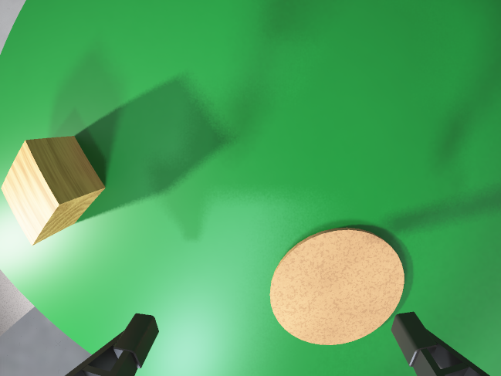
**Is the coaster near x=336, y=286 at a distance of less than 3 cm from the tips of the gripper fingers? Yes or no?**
No

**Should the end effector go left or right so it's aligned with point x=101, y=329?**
Left

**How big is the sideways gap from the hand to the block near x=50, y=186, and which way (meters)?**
Left 0.114 m

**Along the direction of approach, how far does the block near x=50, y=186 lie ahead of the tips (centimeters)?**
Around 1.9 cm

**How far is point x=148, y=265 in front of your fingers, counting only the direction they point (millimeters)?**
Around 59 mm

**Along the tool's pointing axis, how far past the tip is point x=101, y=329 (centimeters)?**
Around 5.8 cm

